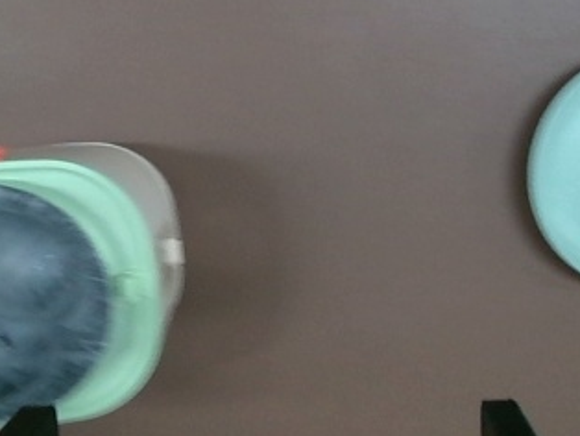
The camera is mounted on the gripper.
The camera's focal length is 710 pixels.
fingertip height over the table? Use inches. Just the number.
16.9

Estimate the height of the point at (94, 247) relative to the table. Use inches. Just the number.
7.1

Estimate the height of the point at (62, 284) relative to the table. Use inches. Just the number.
7.5

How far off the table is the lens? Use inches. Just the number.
22.7

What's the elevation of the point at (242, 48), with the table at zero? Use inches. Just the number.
0.0

